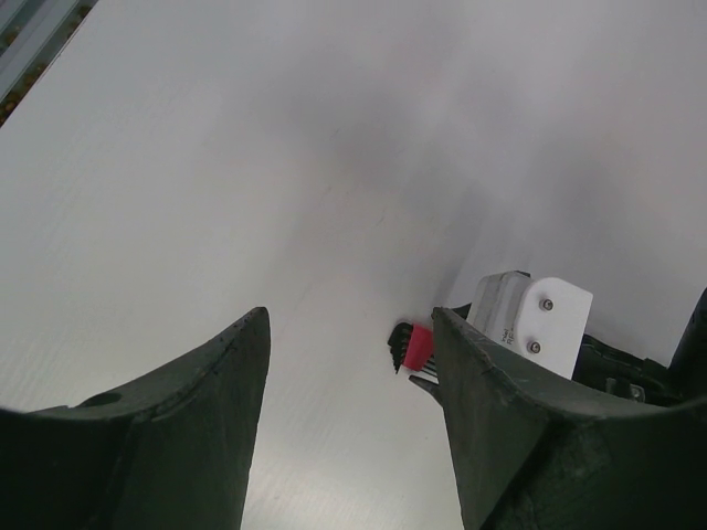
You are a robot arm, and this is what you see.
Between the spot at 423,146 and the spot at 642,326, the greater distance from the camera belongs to the spot at 642,326.
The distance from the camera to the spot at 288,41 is 327 millimeters.
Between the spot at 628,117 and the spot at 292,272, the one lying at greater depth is the spot at 628,117.
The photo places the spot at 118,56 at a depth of 290 millimeters.
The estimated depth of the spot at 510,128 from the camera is 391 millimeters.
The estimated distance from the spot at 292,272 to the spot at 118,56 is 190 millimeters.
